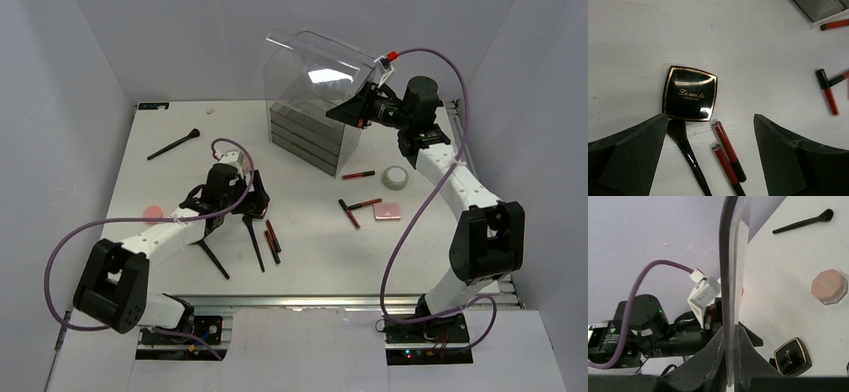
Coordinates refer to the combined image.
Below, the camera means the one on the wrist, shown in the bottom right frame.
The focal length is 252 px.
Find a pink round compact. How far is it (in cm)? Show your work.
Location: (830, 287)
Edges: (817, 299), (842, 274)
Apparent size = √((842 − 817)² + (299 − 274)²) = 35 px
Real size ≈ 6.7 cm
Distance = focal length × real size / apparent size = 252 × 6.7 / 35 = 48.2 cm
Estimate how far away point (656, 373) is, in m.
0.851
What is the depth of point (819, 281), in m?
0.499
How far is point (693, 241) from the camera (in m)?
0.791
